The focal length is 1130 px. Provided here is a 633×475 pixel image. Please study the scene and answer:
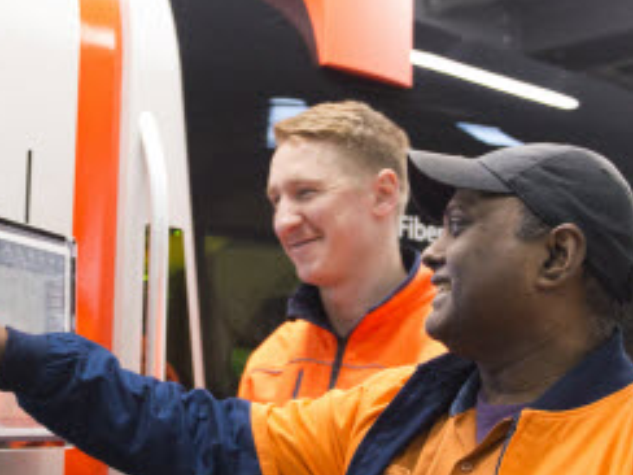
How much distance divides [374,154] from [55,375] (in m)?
0.80

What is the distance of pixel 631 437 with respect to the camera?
52.2 inches

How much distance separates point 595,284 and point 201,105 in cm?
112

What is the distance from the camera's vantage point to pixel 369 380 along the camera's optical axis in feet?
5.99

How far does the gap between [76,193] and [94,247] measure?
0.37 ft

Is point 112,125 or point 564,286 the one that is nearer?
point 564,286

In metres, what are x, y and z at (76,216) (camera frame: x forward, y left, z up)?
(2.14, 0.46, 0.04)

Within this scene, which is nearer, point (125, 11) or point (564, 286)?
point (564, 286)

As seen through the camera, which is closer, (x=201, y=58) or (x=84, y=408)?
(x=84, y=408)

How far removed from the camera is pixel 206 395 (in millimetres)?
1797

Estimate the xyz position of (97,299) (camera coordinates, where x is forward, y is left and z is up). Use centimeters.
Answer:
(214, 42, -12)

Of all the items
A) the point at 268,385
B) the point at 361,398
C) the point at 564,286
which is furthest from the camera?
the point at 268,385

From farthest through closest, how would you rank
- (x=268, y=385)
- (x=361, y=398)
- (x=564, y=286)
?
(x=268, y=385), (x=361, y=398), (x=564, y=286)

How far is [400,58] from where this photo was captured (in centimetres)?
287

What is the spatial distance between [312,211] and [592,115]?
1.90 m

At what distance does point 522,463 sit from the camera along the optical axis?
1.37 m

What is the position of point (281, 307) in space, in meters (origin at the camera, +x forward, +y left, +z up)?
(2.54, 0.08, -0.16)

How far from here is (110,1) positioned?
7.41 feet

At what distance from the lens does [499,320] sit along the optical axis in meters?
1.48

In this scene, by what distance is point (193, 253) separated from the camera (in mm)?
2322

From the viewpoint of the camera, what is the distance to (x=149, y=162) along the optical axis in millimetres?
2175

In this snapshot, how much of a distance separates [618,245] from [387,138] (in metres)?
0.75

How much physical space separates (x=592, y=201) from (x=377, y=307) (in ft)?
2.15
